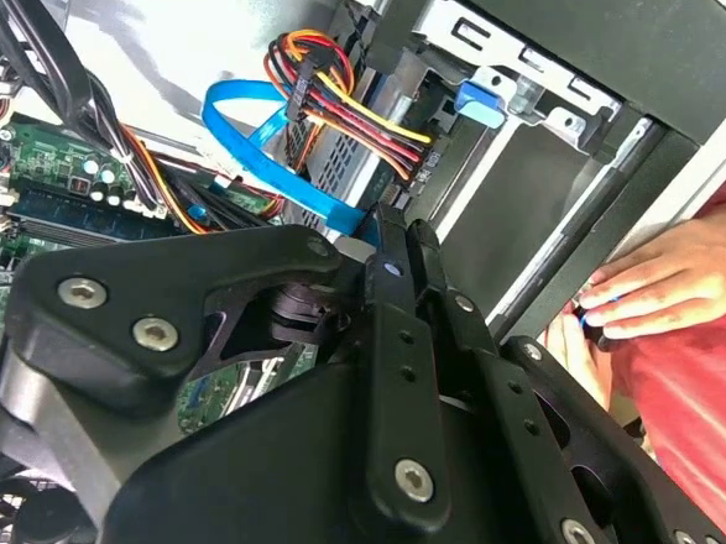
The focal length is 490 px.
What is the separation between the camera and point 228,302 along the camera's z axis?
0.092 meters

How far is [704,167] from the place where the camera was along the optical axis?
429mm

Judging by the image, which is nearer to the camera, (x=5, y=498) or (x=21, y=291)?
(x=21, y=291)

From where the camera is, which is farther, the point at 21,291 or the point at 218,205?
the point at 218,205

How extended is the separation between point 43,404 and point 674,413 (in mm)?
728

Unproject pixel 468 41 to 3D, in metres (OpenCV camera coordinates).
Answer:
(0.031, -0.067, 0.141)

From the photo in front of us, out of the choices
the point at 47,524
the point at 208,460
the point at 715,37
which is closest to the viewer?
the point at 208,460

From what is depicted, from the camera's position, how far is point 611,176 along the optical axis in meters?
0.185

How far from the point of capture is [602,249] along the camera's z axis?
0.200 m

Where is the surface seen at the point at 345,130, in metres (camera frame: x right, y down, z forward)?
(-0.006, -0.049, 0.167)

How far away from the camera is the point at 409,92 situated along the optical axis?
0.565ft

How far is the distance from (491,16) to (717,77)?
8.9 centimetres

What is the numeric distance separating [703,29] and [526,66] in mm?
58

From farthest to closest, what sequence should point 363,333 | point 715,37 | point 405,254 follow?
point 715,37, point 405,254, point 363,333

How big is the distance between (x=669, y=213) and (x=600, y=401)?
0.644ft

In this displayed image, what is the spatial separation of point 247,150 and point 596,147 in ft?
0.404

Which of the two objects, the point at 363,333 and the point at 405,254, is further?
the point at 405,254

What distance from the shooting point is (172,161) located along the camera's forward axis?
0.277 m

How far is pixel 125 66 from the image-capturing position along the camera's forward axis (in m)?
0.275

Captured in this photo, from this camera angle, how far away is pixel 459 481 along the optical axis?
0.077m

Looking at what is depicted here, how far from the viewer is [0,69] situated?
0.222 metres

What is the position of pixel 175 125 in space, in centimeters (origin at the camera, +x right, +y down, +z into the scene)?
(-11.6, -9.1, 30.1)

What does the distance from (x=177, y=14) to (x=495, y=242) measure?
0.695 ft
